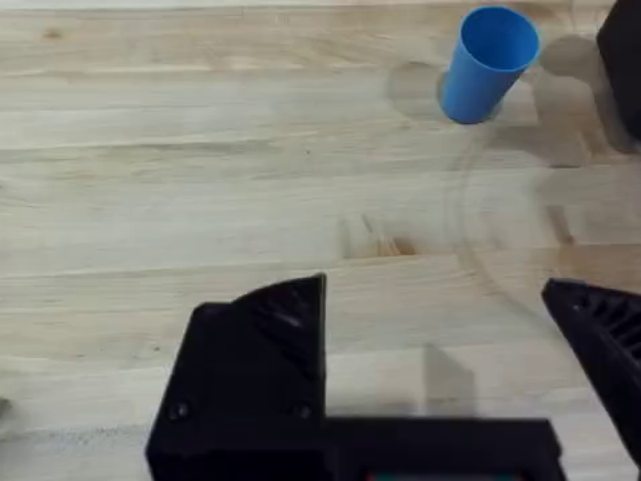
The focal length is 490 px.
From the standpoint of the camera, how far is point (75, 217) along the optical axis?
487 millimetres

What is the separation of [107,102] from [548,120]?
48.8 cm

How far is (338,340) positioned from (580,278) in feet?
0.826

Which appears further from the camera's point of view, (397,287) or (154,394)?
(397,287)

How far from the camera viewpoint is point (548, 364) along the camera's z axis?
0.454 meters

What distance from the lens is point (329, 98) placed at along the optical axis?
54.4 centimetres

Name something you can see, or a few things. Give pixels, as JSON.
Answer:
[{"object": "light blue cup", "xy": [485, 63]}]

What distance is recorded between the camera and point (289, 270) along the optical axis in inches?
18.72

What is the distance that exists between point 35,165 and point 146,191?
0.119m

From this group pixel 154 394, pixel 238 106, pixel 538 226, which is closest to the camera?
pixel 154 394

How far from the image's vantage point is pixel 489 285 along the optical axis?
0.478 m

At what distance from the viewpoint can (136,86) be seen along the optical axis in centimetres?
54.0

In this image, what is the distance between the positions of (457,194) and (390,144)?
8.9 cm

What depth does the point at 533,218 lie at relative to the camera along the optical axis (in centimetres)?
50.4

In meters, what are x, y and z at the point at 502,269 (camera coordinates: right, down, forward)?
(0.183, 0.029, 0.484)

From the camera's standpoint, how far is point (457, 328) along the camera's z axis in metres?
0.462

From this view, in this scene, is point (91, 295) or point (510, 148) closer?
point (91, 295)

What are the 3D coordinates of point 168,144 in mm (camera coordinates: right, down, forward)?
(-160, -101, 517)
